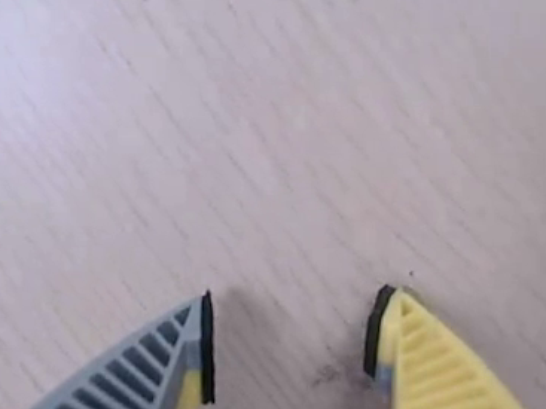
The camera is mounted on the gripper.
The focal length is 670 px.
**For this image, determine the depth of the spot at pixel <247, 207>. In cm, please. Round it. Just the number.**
12

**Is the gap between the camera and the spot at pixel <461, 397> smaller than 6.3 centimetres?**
no

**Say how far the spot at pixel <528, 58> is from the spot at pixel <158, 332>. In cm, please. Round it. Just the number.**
8

